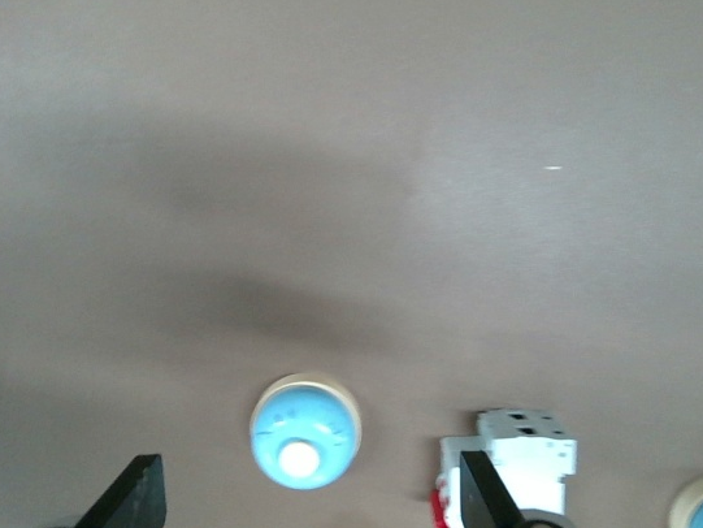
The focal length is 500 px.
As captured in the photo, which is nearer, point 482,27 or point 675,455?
point 482,27

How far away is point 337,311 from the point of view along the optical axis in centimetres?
29.1

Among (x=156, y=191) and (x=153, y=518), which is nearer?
(x=153, y=518)

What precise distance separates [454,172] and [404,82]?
55 mm

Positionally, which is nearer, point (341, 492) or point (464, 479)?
point (464, 479)

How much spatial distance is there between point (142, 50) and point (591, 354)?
0.304 meters

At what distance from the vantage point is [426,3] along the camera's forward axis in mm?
264

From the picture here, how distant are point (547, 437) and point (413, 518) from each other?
10.4 centimetres

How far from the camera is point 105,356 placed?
11.76 inches

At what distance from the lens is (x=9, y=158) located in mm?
281

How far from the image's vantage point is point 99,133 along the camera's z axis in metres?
0.278

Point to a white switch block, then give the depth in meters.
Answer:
[512,466], 0.266 meters

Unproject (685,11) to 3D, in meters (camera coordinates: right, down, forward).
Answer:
(0.171, -0.129, 0.261)

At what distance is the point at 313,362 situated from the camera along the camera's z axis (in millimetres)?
296

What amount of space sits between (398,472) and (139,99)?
264 millimetres

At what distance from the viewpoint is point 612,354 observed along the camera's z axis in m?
0.291

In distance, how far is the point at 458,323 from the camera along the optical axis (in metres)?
0.290

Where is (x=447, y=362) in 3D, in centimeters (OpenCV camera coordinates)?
(5.6, 5.8, 29.4)
